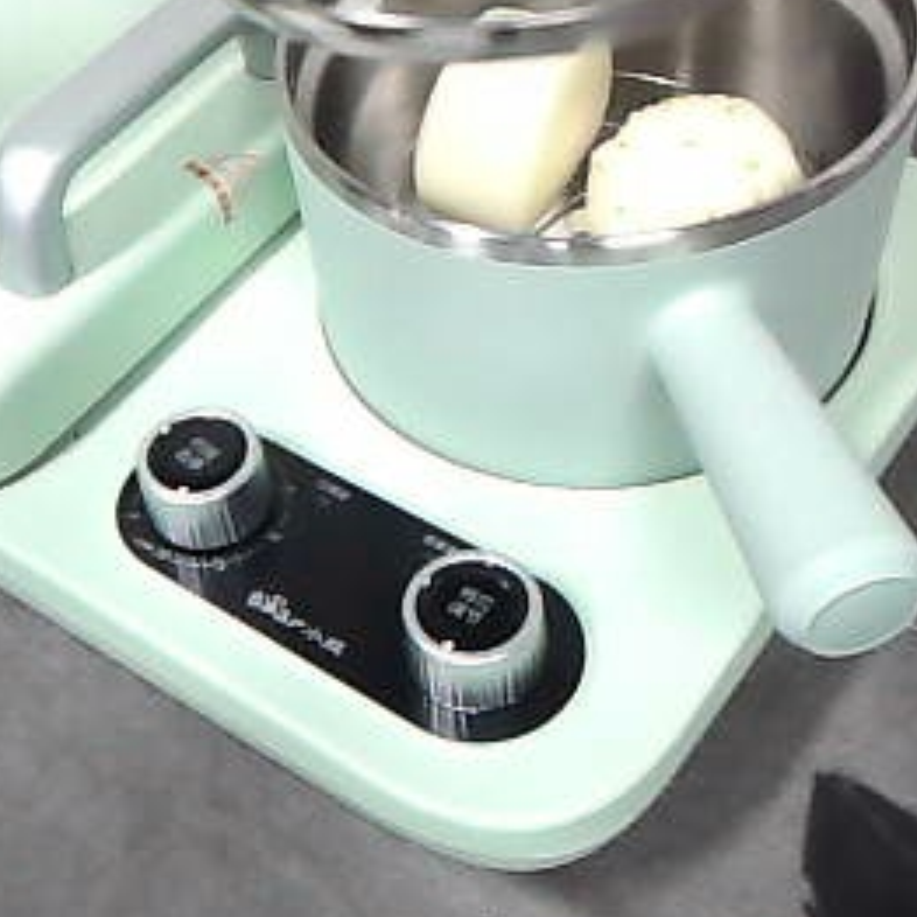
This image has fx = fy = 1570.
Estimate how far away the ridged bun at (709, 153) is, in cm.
37.2
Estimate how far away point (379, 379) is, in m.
0.42
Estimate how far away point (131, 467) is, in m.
0.43
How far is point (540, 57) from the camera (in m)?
0.37
